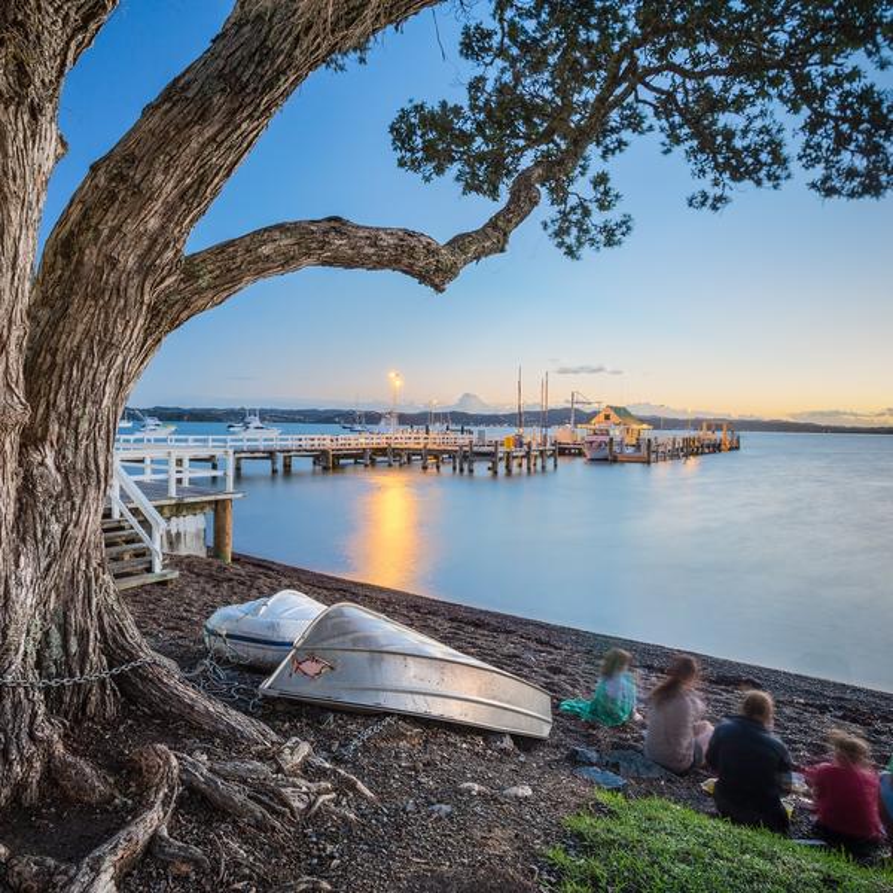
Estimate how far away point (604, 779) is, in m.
4.594
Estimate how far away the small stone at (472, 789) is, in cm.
357.4
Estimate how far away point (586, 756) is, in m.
5.016
